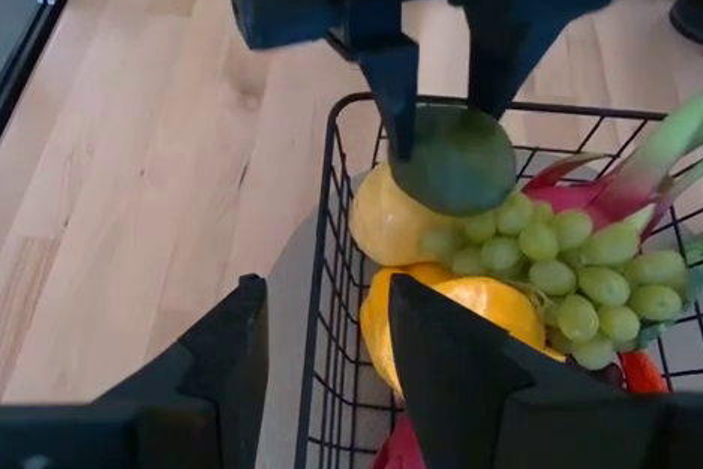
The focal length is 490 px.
How far away along the pointing direction is the lemon @ 385,216 from the gripper fingertips?
18.6cm.
In the left-right direction, how far is the lemon @ 385,216 from the fingers?
5.3cm right.
